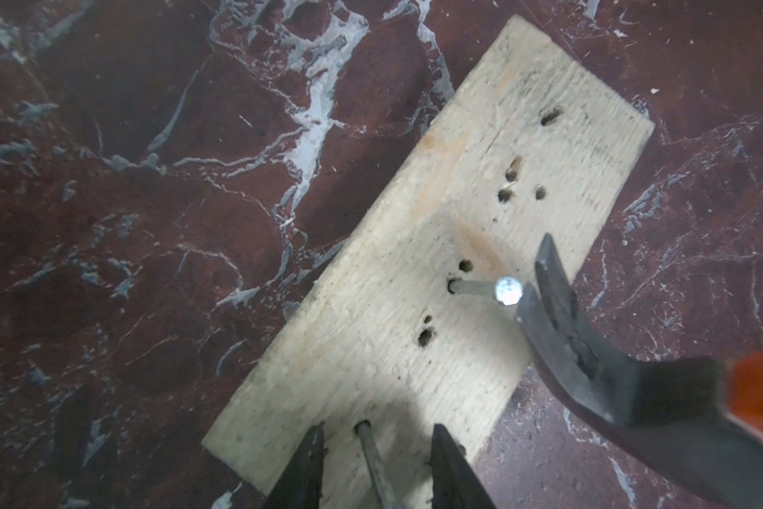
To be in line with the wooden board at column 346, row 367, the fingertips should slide 1.1 cm to the left.
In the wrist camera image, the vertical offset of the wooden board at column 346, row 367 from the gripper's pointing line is 1.2 cm up.
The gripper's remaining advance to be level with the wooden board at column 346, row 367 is 1.5 cm.
